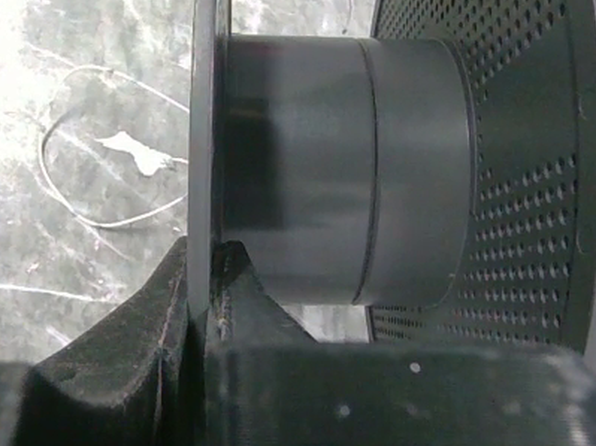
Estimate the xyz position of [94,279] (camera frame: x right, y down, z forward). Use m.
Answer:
(-0.100, 0.028, 0.313)

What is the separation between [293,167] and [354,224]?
2.1cm

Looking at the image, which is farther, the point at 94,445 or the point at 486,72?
the point at 486,72

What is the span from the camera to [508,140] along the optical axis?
0.14 metres

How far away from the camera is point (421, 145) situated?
0.16m

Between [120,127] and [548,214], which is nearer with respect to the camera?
[548,214]

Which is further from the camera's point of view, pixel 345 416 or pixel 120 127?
pixel 120 127

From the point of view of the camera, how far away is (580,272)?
0.12 meters

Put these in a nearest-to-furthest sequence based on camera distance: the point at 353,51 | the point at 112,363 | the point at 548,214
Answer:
the point at 112,363 → the point at 548,214 → the point at 353,51

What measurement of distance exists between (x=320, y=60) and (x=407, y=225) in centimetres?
4.8

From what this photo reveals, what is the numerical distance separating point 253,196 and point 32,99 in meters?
0.21

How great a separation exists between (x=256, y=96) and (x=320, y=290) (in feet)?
0.18

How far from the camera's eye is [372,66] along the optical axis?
0.17 m

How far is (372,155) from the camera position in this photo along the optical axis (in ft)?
0.53

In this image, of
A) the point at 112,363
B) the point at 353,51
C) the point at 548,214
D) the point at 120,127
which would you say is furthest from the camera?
the point at 120,127

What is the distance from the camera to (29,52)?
12.80 inches

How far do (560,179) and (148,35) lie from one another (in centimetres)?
27.2

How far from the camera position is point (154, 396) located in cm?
6.3

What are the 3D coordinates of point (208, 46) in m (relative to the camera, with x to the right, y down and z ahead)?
(-0.014, -0.028, 0.100)

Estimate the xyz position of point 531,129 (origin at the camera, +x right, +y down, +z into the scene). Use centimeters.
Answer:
(4.5, -1.8, 12.8)

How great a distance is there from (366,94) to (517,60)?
0.134 ft

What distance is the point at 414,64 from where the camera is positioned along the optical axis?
0.17m

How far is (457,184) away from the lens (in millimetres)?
159
